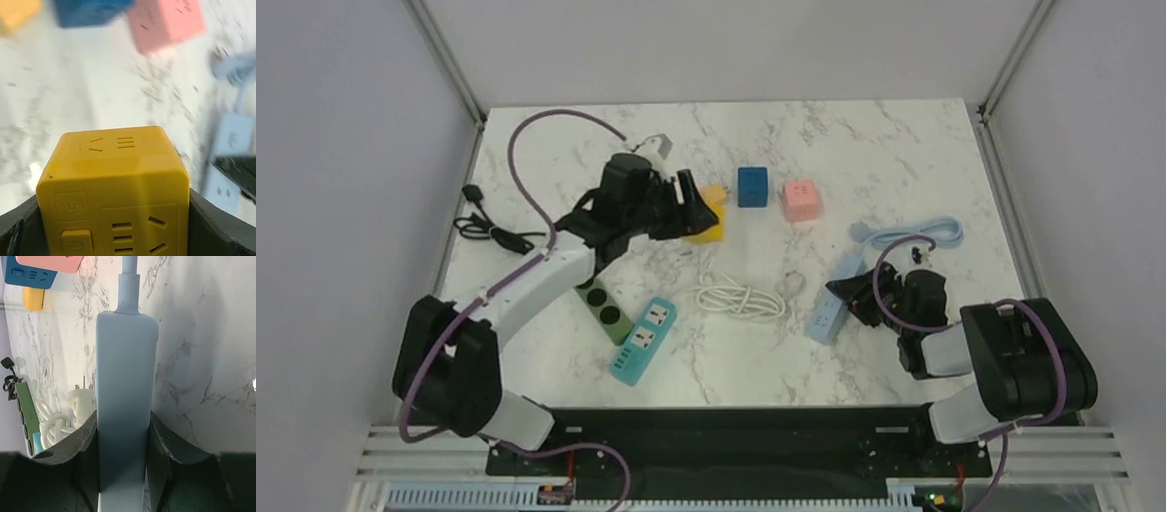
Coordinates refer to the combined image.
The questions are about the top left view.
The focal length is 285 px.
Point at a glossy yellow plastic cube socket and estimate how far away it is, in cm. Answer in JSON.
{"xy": [113, 206], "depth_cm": 10.9}
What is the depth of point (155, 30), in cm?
31.1
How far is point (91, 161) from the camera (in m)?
0.116
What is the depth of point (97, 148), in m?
0.129
